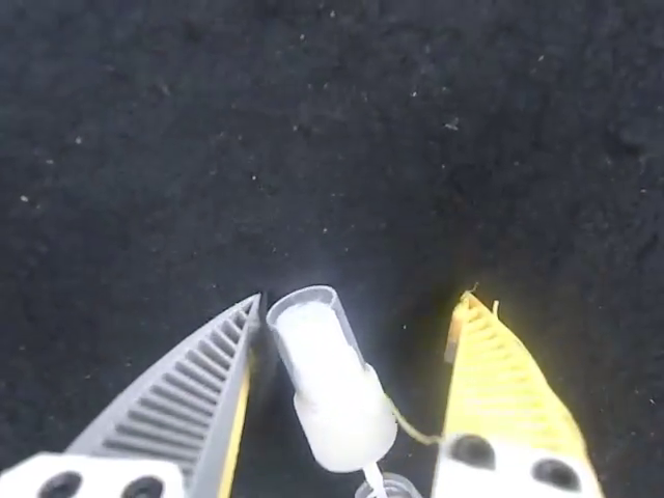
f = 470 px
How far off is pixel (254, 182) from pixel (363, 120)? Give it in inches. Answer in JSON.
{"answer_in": 1.1}
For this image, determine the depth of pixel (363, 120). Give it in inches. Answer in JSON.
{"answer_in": 4.2}
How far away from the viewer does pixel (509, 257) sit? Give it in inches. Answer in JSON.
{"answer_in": 4.9}
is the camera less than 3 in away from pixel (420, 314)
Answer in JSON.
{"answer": false}
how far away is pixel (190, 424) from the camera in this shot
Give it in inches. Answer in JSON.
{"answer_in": 3.5}
